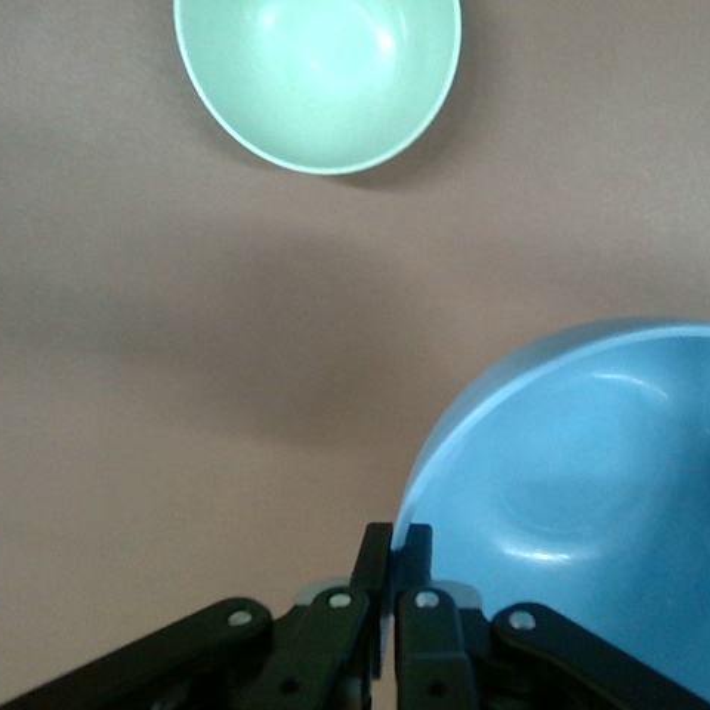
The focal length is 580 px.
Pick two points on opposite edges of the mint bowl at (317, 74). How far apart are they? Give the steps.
Physical size ≈ 12.4 cm
Opposite edges: (195, 88), (450, 88)
Apparent size = 450 - 195 = 255 px
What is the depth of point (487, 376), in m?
0.149
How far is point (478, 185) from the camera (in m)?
0.350
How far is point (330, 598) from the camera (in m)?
0.119
